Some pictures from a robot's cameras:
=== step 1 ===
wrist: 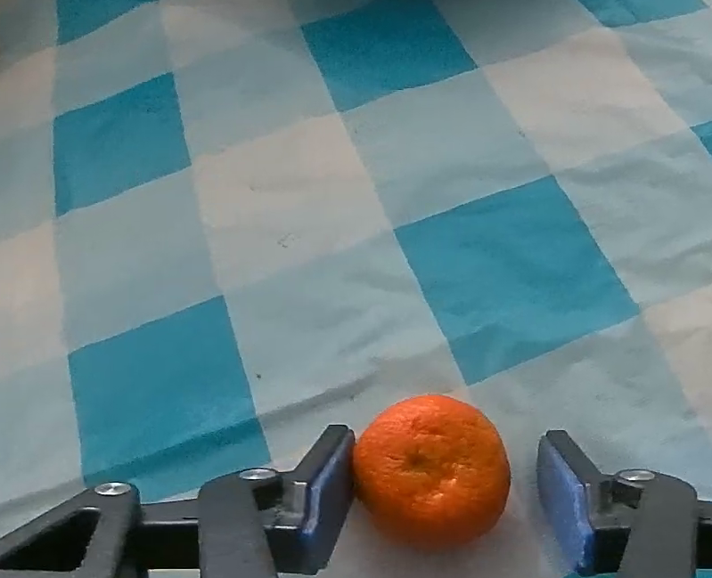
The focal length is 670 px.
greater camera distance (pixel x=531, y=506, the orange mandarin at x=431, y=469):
pixel x=531, y=506
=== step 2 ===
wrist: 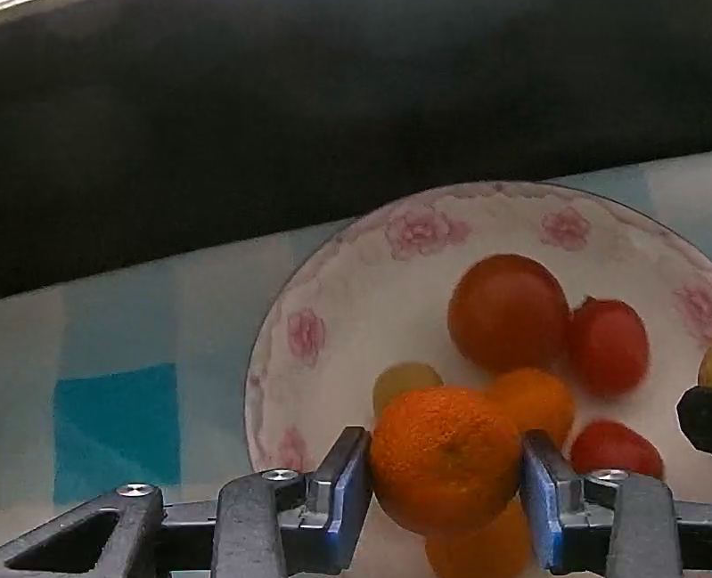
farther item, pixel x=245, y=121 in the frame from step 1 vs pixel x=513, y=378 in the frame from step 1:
pixel x=245, y=121 in the frame from step 1
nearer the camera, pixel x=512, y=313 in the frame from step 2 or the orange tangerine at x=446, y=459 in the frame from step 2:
the orange tangerine at x=446, y=459 in the frame from step 2
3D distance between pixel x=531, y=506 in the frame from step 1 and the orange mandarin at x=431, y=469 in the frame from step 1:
4 cm
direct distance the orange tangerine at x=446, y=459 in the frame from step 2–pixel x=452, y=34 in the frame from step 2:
16 cm
